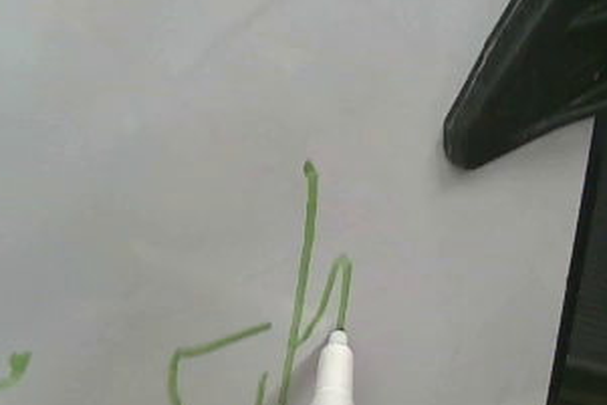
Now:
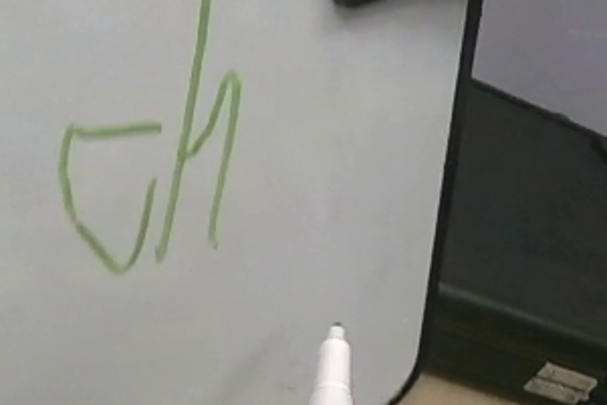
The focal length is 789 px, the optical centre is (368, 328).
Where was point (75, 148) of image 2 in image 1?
[183, 367]
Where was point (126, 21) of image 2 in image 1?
[229, 240]
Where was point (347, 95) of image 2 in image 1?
[465, 244]
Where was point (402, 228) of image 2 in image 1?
[523, 348]
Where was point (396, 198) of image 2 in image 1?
[517, 323]
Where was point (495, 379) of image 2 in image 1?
out of view
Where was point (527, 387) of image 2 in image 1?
out of view
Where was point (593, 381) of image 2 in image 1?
out of view
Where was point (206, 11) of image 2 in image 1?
[313, 208]
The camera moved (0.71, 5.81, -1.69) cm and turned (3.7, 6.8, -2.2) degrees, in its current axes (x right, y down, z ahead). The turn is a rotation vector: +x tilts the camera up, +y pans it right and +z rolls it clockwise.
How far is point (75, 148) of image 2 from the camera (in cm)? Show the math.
Match in image 1: (183, 367)
Lens distortion: small
Without the rotation = (183, 367) rotated by (-3.7, -6.8, 2.2) degrees = (77, 411)
Parallax in y = 411 - 148 = 263 px
Pixels from centre = 411 - 328 = 83 px
Depth = (focal length * move down - pixels from centre * move ahead) / parallax = (789 * 5.81 - 83 * (-1.69)) / 263 = (4584.09 - (-140.27)) / 263 = 4724.36 / 263 = 18.0 cm
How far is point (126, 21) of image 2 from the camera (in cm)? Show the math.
Match in image 1: (229, 240)
Lens distortion: small
Without the rotation = (229, 240) rotated by (-3.7, -6.8, 2.2) degrees = (134, 282)
Parallax in y = 282 - 21 = 261 px
Pixels from centre = 282 - 328 = -46 px
Depth = (focal length * move down - pixels from centre * move ahead) / parallax = (789 * 5.81 - (-46) * (-1.69)) / 261 = (4584.09 - 77.74) / 261 = 4506.35 / 261 = 17.3 cm
